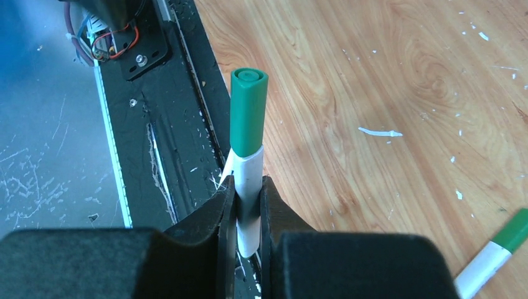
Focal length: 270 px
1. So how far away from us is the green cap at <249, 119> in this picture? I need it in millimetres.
89
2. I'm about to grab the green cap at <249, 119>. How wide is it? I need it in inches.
0.5
